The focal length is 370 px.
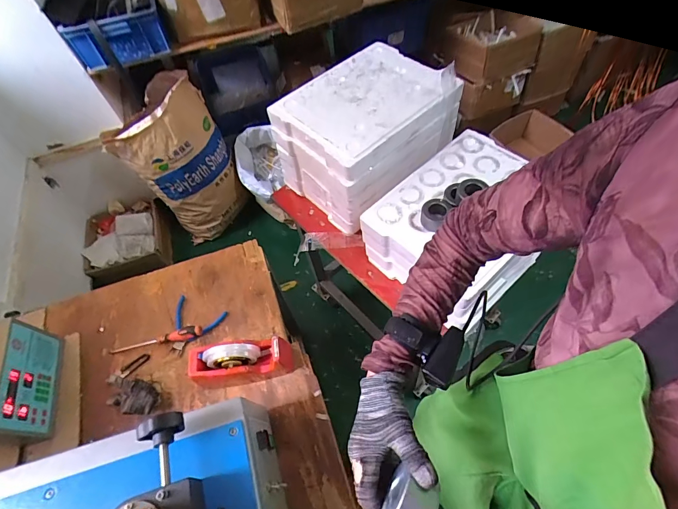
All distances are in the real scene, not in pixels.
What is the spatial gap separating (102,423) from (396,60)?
1061 millimetres

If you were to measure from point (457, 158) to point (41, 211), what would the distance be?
5.354 feet

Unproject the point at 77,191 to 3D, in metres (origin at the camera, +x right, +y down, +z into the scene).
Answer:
(-1.106, -0.266, 1.542)

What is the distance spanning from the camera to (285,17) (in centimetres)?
126.1

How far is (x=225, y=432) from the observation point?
0.579 m

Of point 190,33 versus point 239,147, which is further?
point 239,147

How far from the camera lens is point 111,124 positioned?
4.627ft

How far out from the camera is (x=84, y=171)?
150.3 cm

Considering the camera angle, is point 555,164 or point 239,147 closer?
point 555,164

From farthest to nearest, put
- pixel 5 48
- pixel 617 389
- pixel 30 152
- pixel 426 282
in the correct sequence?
pixel 30 152 > pixel 5 48 > pixel 426 282 > pixel 617 389

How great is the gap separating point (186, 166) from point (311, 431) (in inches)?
44.19

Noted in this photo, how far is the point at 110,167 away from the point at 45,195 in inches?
10.64

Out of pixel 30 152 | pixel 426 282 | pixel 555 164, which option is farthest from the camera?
pixel 30 152

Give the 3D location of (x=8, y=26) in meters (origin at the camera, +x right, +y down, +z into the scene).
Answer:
(-0.982, -0.677, 1.085)

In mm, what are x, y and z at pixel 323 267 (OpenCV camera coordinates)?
(-60, 48, 1385)

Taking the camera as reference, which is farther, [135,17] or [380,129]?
[135,17]

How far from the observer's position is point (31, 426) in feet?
2.380

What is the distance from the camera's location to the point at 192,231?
1696 millimetres

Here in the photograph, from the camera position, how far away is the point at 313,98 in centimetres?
85.5

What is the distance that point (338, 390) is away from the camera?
4.479 ft

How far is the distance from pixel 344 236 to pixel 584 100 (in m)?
1.864

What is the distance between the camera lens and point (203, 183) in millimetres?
1516

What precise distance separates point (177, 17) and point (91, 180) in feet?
2.513
